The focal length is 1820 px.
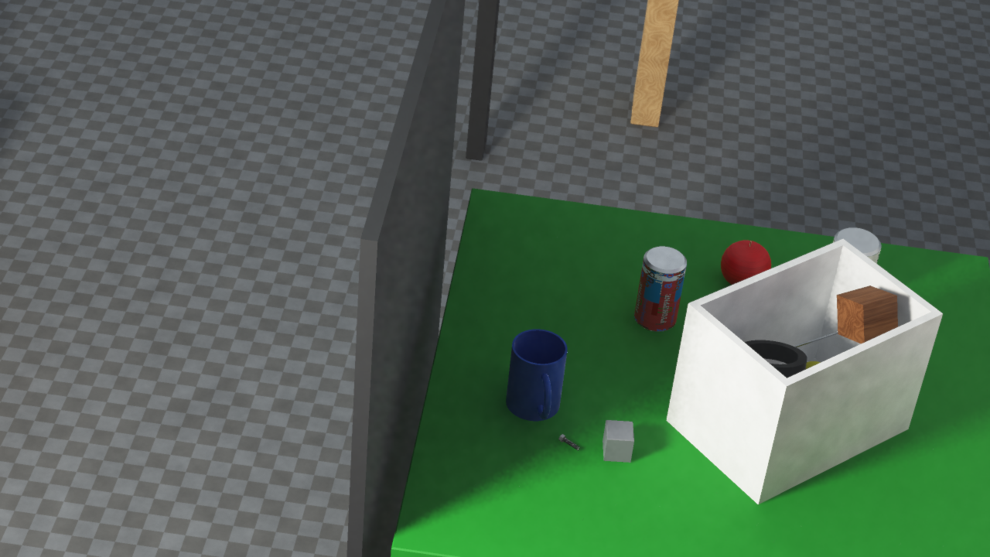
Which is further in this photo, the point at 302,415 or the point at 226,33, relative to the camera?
the point at 226,33

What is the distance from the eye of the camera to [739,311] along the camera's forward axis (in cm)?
258.6

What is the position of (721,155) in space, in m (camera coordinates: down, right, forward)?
(-0.302, 0.558, 4.491)

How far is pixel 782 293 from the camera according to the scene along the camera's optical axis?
2.629m

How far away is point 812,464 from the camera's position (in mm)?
2563

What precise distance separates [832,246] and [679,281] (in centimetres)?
24.3

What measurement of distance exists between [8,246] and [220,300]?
1.638 ft

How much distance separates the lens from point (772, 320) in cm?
265.4

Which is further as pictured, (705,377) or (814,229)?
(814,229)

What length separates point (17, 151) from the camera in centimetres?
426.8

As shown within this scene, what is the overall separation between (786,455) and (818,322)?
30.5cm

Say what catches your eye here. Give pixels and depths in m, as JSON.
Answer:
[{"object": "mug", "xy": [536, 374], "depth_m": 2.576}]

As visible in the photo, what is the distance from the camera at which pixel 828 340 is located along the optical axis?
9.020ft

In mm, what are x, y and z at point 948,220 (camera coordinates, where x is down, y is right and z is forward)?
(-140, 1085, 4352)

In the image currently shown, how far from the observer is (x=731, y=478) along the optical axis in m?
2.566

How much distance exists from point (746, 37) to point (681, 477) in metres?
2.607

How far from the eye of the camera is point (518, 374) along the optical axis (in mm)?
2590
